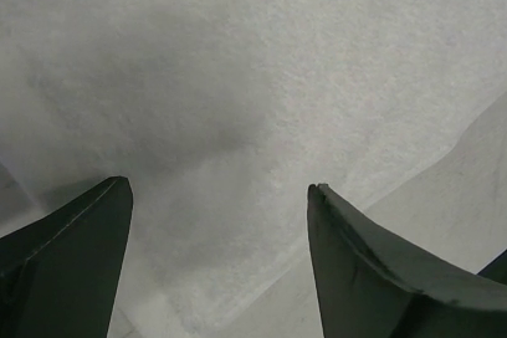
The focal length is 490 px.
<question>distance from fingertips to the towel near (x=250, y=19)? I need it in mm.</question>
<answer>roughly 57mm</answer>
